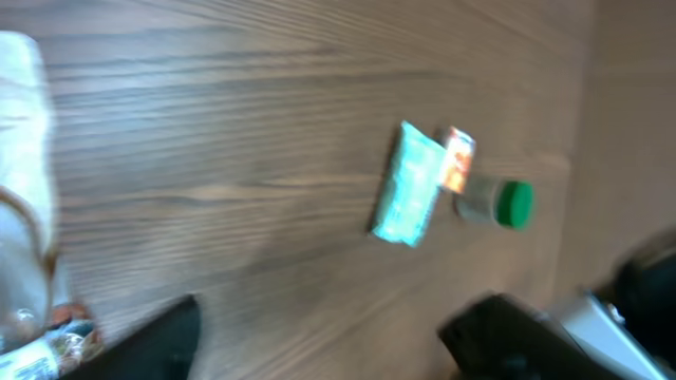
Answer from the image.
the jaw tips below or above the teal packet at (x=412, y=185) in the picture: Below
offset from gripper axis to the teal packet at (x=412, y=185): Right 3.3 inches and down 3.7 inches
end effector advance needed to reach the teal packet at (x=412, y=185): 11.1 inches
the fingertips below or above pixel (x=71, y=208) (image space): Below
